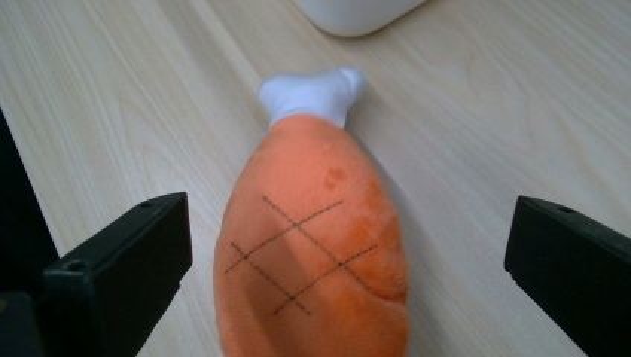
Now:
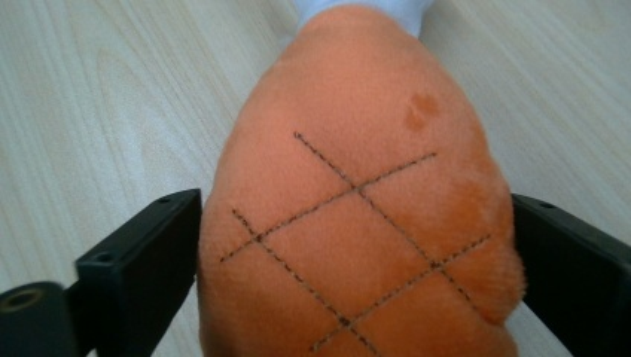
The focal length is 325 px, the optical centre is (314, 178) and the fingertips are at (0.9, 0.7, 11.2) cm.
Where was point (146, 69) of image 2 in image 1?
[175, 156]
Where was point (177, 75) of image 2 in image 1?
[196, 158]
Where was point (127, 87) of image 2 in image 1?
[163, 169]
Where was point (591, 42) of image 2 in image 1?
[472, 111]
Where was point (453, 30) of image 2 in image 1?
[379, 111]
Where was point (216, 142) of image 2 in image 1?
[223, 201]
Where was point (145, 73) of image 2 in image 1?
[174, 159]
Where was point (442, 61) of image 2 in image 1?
[368, 136]
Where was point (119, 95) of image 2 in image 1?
[158, 175]
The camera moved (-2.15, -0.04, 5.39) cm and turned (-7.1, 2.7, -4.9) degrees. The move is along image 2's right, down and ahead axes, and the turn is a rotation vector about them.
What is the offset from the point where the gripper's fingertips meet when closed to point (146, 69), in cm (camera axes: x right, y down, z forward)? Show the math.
In image 1: (175, 156)
Lens distortion: small
Corrected for the turn = (175, 156) rotated by (7.1, -2.7, 4.9) degrees = (158, 101)
Disparity in y = 101 − 69 = 32 px
Pixels from centre = 101 − 178 = -77 px
Depth = (focal length × move down − pixels from centre × move ahead) / disparity = (325 × (-0.04) − (-77) × 5.39) / 32 = (-13 − (-415.03)) / 32 = 402.03 / 32 = 12.6 cm
Right of the camera = (x − centre x) × depth / focal length = (146 − 314) × 12.6 / 325 = -6.5 cm
Down from the camera = (y − centre y) × depth / focal length = (69 − 178) × 12.6 / 325 = -4.2 cm
Offset = (right, down, depth) − fingertips = (-6.5, -4.2, 12.6) − (0.9, 0.7, 11.2) = (-7.4, -4.9, 1.4) cm
Would the fingertips close on that exact spot? no
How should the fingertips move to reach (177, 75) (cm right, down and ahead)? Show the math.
In image 1: (196, 158)
Lens distortion: small
Corrected for the turn = (196, 158) rotated by (7.1, -2.7, 4.9) degrees = (180, 105)
Disparity in y = 105 − 75 = 30 px
Pixels from centre = 105 − 178 = -73 px
Depth = (focal length × move down − pixels from centre × move ahead) / disparity = (325 × (-0.04) − (-73) × 5.39) / 30 = (-13 − (-393.47)) / 30 = 380.47 / 30 = 12.7 cm
Right of the camera = (x − centre x) × depth / focal length = (177 − 314) × 12.7 / 325 = -5.4 cm
Down from the camera = (y − centre y) × depth / focal length = (75 − 178) × 12.7 / 325 = -4.0 cm
Offset = (right, down, depth) − fingertips = (-5.4, -4.0, 12.7) − (0.9, 0.7, 11.2) = (-6.3, -4.7, 1.5) cm
Would the fingertips close on that exact spot? no
